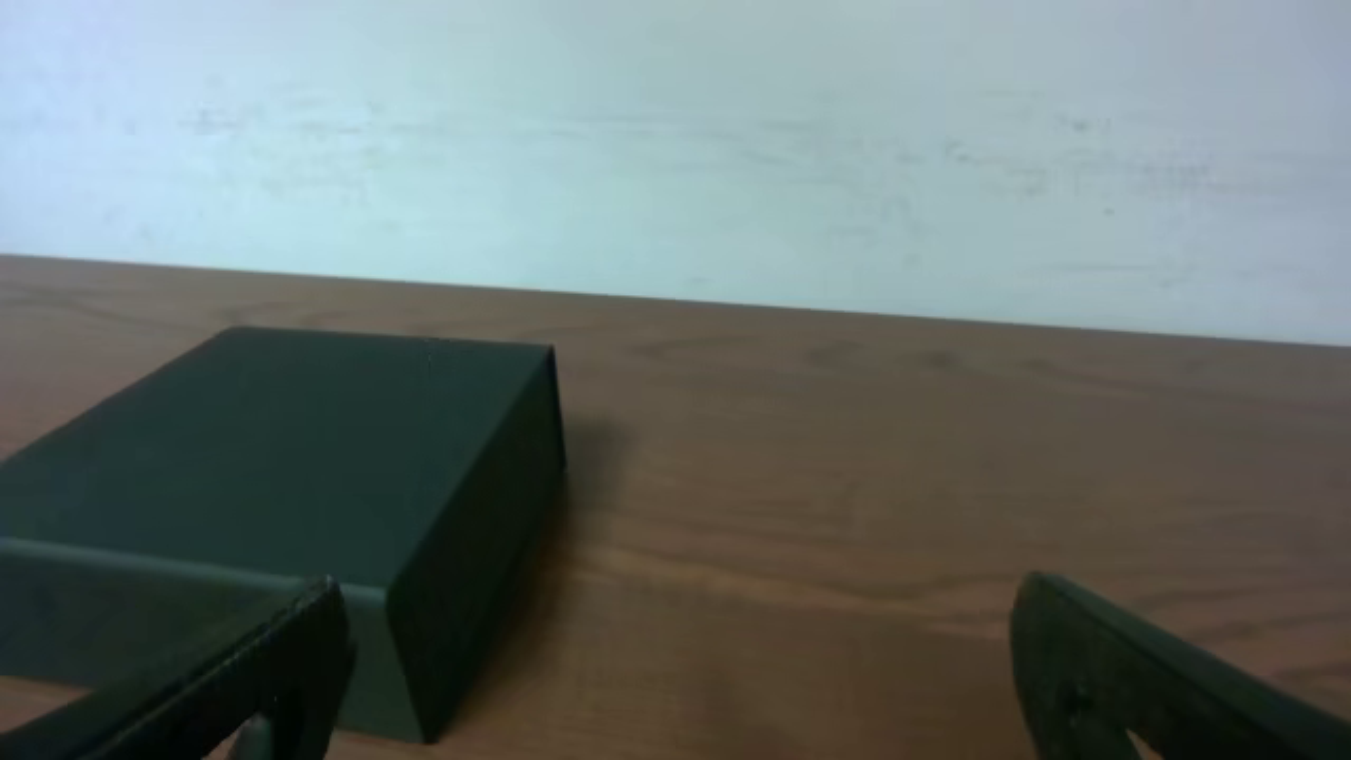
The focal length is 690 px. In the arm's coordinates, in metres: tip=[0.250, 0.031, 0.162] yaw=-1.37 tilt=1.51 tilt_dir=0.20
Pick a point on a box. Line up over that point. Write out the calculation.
Box: at (311, 452)
Where the gripper would land: below the image
Error right in the image ≈ -0.155 m
Error up in the image ≈ 0.172 m
Image right, in the arm's axes = (cos(yaw), sin(yaw)) = (cos(-1.37), sin(-1.37)) = (0.199, -0.980)
Image up, in the arm's axes = (-sin(yaw), cos(yaw)) = (0.980, 0.199)
Move = error right · image right + error up · image up = -0.155 · (0.199, -0.980) + 0.172 · (0.980, 0.199) = (0.138, 0.186) m
New position = tip + move = (0.250, 0.031) + (0.138, 0.186) = (0.388, 0.217) m
Distance to move = √(0.138² + 0.186²) = 0.232 m
Lined up before moving (within 0.02 m)? 0.232 ≥ 0.02, so no
